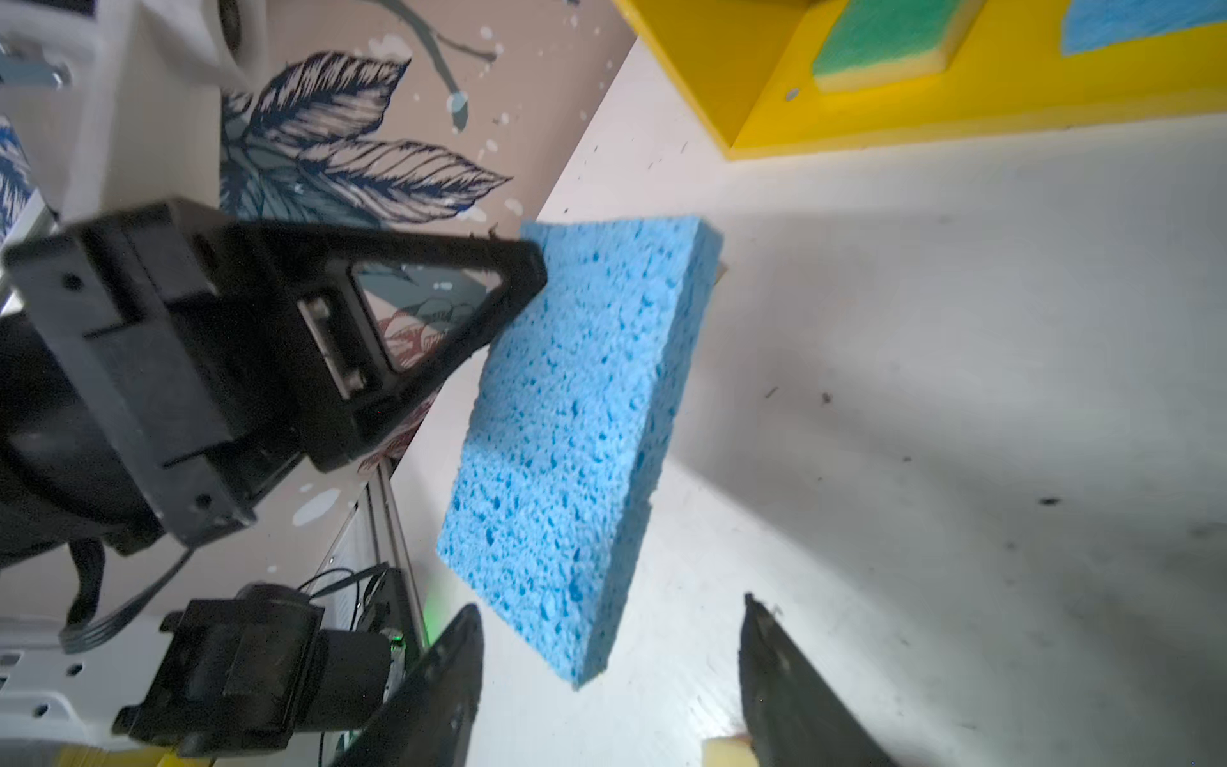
Operator: From the camera's point of view, does the blue sponge at (585, 371) need to move closer or farther to get to the green sponge at (892, 41)? Format: JSON
Robot: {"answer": "farther"}
Operator: Compared to the green sponge at (892, 41), is the blue sponge at (585, 371) more to the left or to the right in this photo? Format: JSON
Robot: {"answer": "left"}
Operator: For the green sponge at (892, 41) to reach the blue sponge at (585, 371), which vertical direction in the image does it need to move? Format: JSON
Robot: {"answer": "down"}
